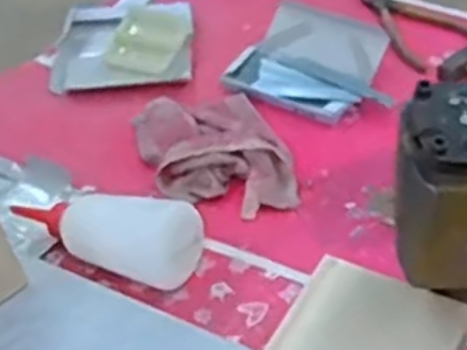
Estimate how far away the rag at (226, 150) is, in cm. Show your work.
Opposite edges: (140, 157), (291, 157)
Actual size ~ 13.1 cm
Size in the image = 291 - 140 = 151 px
Focal length ~ 880 px
Distance from the camera = focal length * actual size / size in the image = 880 * 13.1 / 151 = 76.3 cm
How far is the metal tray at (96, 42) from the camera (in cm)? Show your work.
Opposite edges: (53, 56), (192, 49)
Actual size ~ 14.0 cm
Size in the image = sqrt((192 - 53)**2 + (56 - 49)**2) = 139 px
Distance from the camera = focal length * actual size / size in the image = 880 * 14.0 / 139 = 88.6 cm
